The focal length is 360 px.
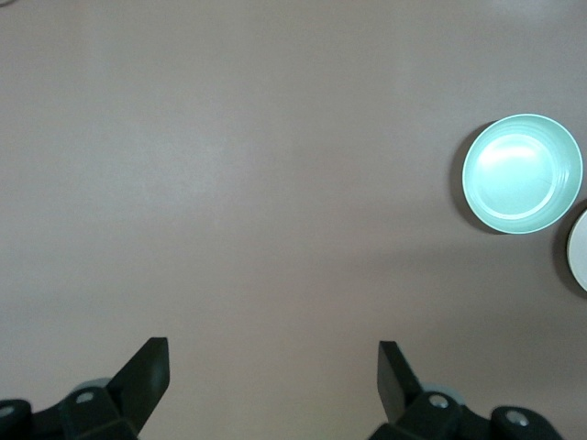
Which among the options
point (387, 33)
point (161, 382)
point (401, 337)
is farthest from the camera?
point (401, 337)

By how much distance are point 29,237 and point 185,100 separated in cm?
37.8

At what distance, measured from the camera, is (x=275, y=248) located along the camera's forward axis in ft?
2.077

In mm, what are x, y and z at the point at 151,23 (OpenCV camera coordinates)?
(-244, -338, 593)

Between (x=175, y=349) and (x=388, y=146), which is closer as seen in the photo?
(x=388, y=146)

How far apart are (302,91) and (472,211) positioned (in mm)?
363

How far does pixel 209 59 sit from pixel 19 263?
0.504m

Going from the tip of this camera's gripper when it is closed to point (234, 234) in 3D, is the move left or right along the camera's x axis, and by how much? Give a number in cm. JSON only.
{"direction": "left", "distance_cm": 10.0}

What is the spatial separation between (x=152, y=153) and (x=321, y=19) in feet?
1.200

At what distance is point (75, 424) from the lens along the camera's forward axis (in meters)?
0.092

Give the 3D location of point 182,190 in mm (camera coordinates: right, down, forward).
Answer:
(-201, -59, 624)

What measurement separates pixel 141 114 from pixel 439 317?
2.097ft

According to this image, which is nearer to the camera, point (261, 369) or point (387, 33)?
point (387, 33)

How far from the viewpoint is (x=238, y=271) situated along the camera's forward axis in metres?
0.639

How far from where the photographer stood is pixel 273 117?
23.94 inches

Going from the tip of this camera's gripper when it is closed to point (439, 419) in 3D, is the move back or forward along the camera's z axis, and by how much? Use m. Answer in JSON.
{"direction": "back", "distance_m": 0.068}

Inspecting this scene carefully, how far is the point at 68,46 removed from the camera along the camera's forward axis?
0.599m

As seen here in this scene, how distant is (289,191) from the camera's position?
622 mm

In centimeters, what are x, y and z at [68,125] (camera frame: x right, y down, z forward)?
(-39.8, -17.2, 61.4)

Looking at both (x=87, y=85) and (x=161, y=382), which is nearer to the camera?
(x=161, y=382)

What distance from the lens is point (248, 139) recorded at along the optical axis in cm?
61.3

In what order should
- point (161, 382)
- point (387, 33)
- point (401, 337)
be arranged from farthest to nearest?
point (401, 337) > point (387, 33) > point (161, 382)

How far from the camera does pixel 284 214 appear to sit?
2.054 ft

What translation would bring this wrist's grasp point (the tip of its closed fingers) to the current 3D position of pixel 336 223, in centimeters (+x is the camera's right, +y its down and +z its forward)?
(8.0, -6.4, 46.2)

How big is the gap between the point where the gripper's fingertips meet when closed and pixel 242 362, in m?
0.538

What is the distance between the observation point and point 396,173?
2.019 ft
